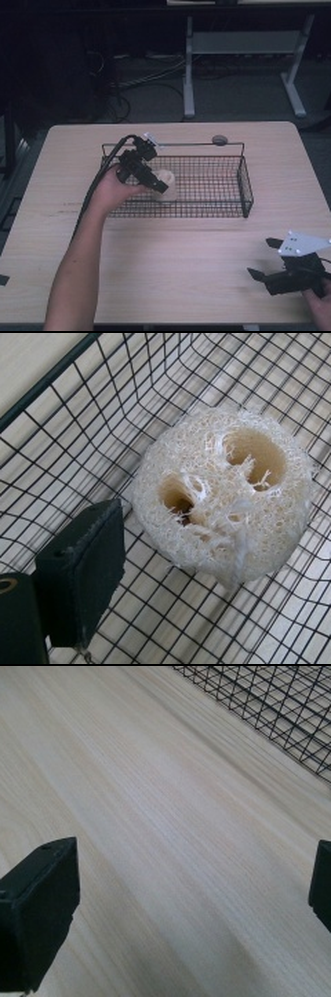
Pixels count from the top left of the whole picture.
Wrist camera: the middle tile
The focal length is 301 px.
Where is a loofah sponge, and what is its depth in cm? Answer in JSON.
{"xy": [223, 492], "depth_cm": 9.7}
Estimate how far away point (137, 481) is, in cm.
10.0
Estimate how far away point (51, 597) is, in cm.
6.5
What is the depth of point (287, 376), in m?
0.203
